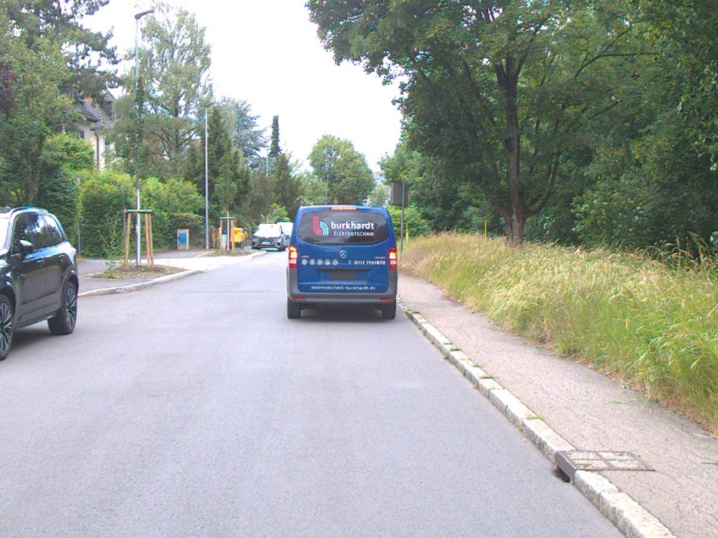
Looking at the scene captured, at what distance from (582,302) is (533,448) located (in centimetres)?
495

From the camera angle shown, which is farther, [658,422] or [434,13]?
[434,13]

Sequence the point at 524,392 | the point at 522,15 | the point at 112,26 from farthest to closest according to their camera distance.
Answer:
the point at 112,26 → the point at 522,15 → the point at 524,392

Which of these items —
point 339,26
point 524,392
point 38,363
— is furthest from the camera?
point 339,26

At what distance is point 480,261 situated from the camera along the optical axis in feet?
70.4

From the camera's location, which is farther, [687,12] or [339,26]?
[339,26]

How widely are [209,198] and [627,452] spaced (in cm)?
5766

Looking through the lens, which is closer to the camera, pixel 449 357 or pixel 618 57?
pixel 449 357

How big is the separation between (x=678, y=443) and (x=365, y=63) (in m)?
31.7

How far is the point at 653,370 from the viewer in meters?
8.38

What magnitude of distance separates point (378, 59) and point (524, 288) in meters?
25.4

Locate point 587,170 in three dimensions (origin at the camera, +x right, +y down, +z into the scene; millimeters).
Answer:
(9945, -4103, 44576)

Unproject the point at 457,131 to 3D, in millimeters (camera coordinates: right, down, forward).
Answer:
(3607, -4803, 37383)

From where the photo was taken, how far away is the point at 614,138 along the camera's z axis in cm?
4467

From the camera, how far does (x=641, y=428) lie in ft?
25.0

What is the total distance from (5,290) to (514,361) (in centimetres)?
599

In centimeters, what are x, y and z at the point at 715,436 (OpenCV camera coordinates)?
(255, 114, 740)

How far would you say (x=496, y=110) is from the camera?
120 feet

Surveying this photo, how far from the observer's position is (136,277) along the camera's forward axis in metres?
28.6

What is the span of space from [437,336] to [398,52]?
2439cm

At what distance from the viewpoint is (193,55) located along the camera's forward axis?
68831 mm

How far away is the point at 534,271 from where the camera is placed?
14.3 meters

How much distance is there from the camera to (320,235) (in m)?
16.3
